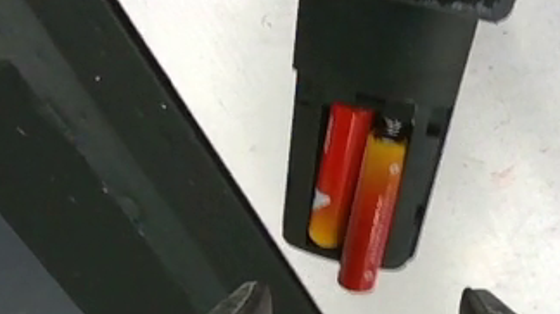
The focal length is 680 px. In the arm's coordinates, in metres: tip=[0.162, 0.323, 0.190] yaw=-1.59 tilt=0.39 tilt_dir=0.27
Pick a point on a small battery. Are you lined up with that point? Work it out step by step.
Small battery: pixel (384, 159)
Where the gripper would land: (375, 239)
Offset right in the picture: about 0.003 m
Offset up in the picture: about 0.022 m
Picture right, in the arm's axes = (cos(yaw), sin(yaw)) = (cos(-1.59), sin(-1.59)) = (-0.019, -1.000)
Picture up, in the arm's axes = (-sin(yaw), cos(yaw)) = (1.000, -0.019)
Move = offset right * picture right + offset up * picture up = 0.003 * (-0.019, -1.000) + 0.022 * (1.000, -0.019) = (0.022, -0.003) m
Goal = tip + move = (0.162, 0.323) + (0.022, -0.003) = (0.184, 0.320) m
Distance to move = sqrt(0.022^2 + (-0.003)^2) = 0.022 m
Lined up (within 0.02 m)? 0.022 >= 0.02, so no
